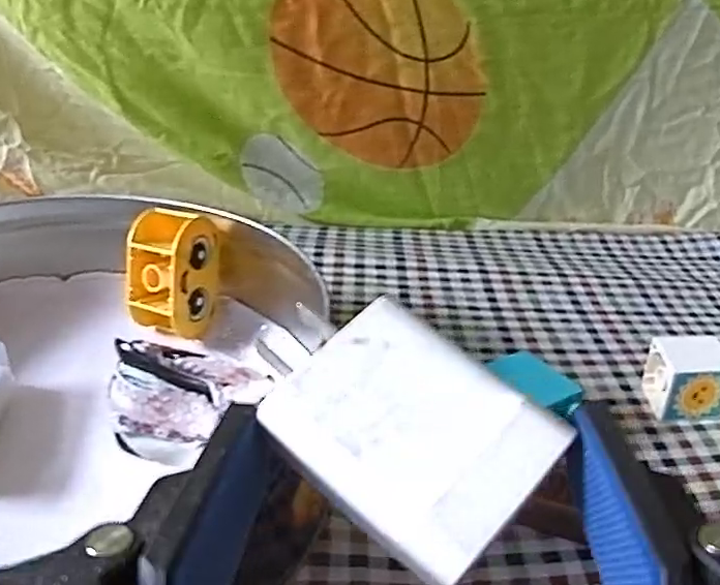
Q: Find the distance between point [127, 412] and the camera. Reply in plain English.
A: Point [127, 412] lies at roughly 22.9 centimeters from the camera.
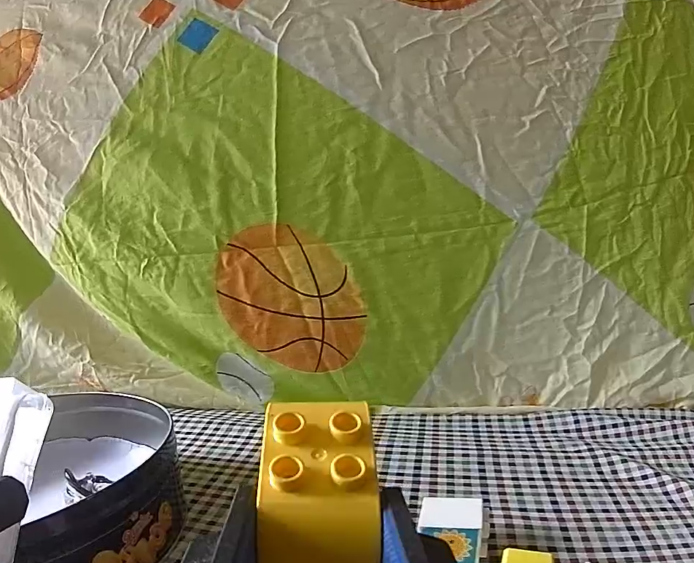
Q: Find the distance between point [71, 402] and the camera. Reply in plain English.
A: Point [71, 402] lies at roughly 37.2 centimeters from the camera.
